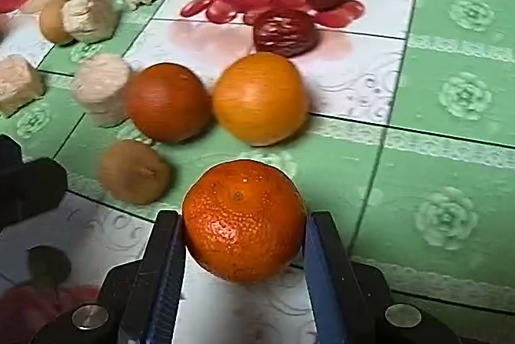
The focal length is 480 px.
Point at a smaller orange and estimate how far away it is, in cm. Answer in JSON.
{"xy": [246, 218], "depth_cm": 11.1}
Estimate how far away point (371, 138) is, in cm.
16.8
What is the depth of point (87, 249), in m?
0.166
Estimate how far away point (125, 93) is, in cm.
20.1
